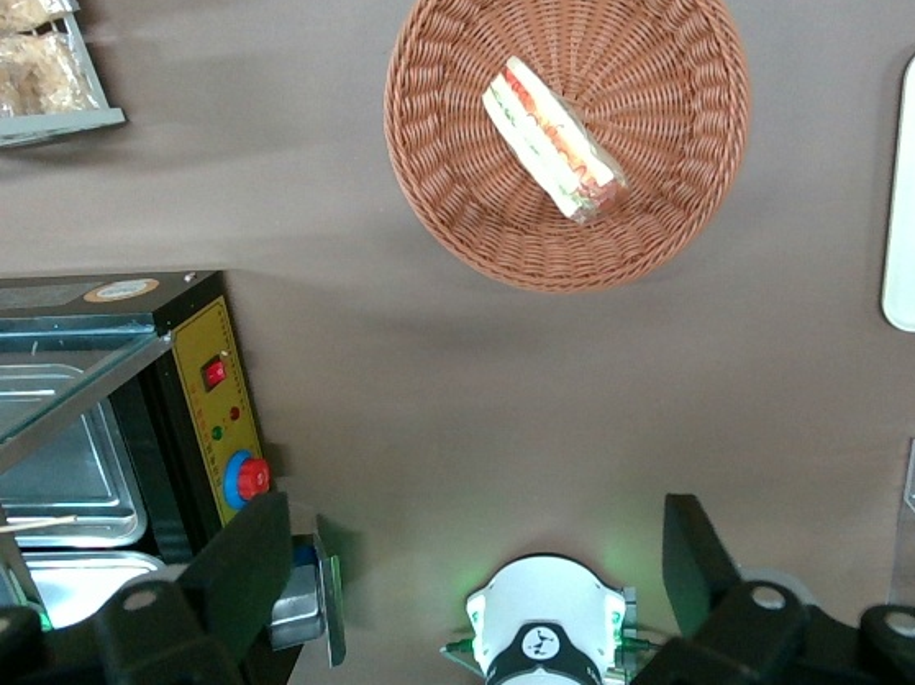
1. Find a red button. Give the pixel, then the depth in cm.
[215, 372], 60.7 centimeters
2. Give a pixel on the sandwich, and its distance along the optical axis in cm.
[556, 141], 47.4 centimeters
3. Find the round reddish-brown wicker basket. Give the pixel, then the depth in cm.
[461, 208], 57.3 centimeters
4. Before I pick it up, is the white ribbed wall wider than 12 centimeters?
I don't see any white ribbed wall in this image.
